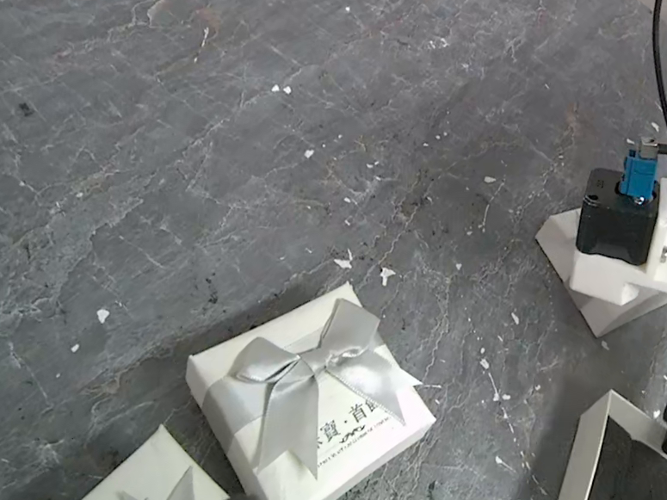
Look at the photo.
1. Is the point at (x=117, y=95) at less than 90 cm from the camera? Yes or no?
yes
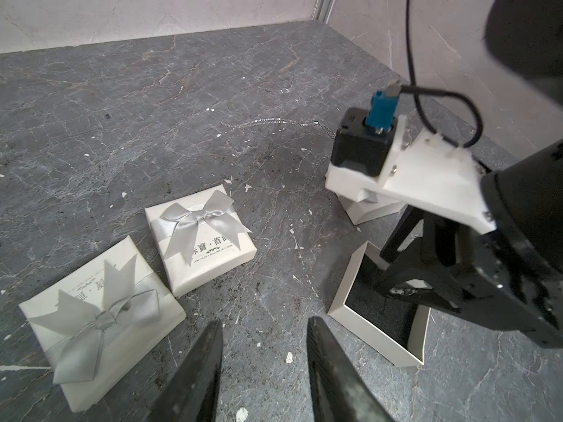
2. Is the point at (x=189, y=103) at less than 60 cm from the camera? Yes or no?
yes
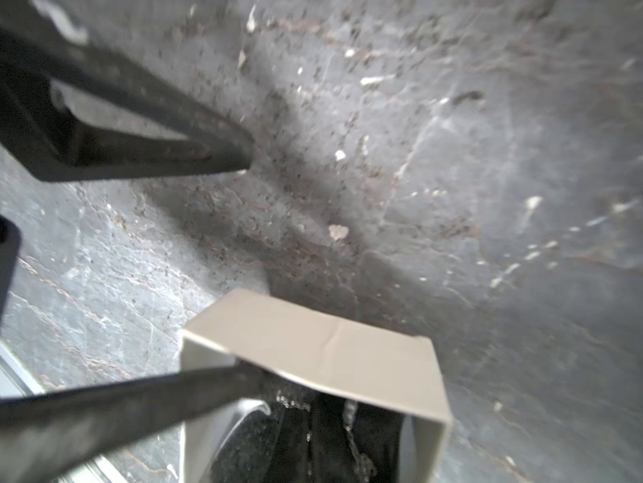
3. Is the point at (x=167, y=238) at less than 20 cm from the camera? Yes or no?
yes
